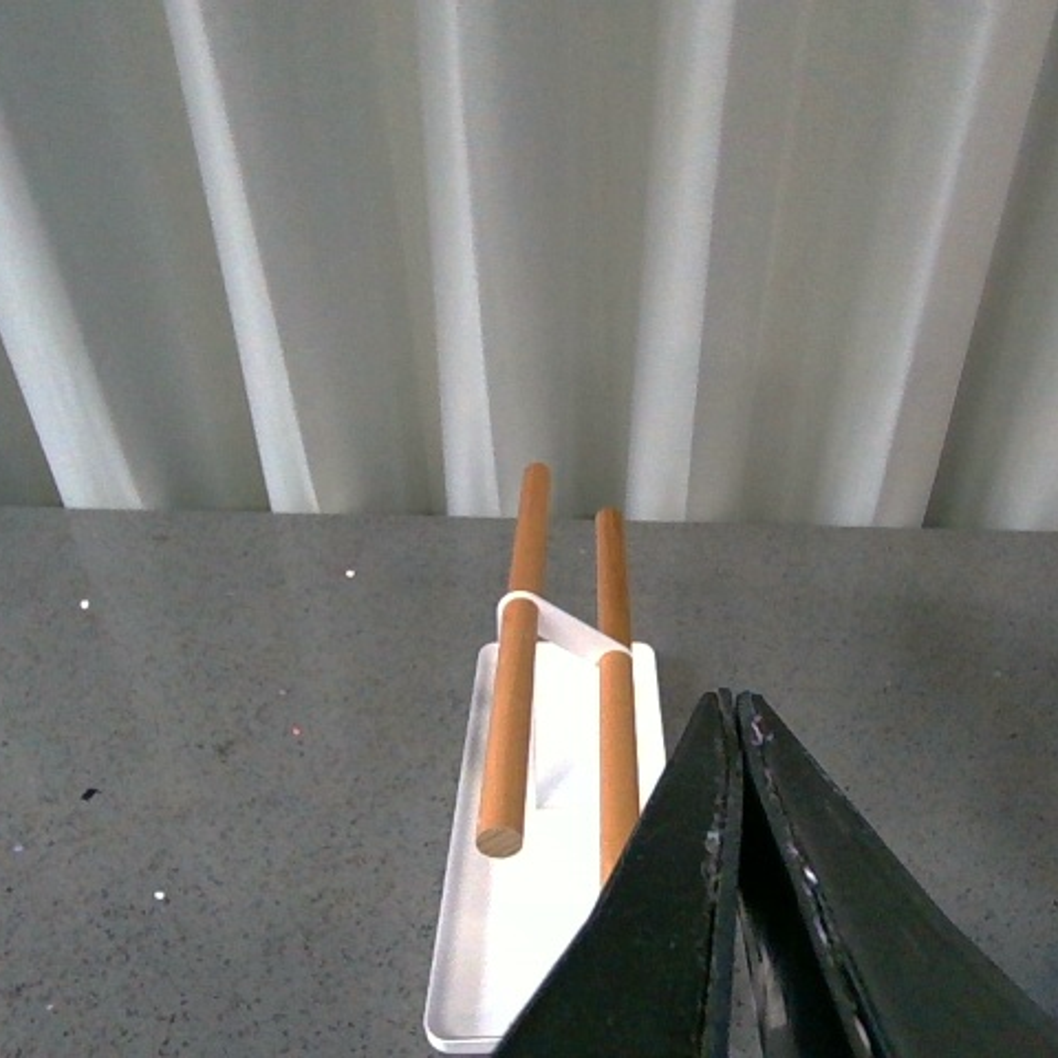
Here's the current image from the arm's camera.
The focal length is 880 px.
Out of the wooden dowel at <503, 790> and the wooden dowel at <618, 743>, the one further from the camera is the wooden dowel at <618, 743>.
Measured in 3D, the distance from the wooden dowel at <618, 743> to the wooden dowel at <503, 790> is 6.4 cm.
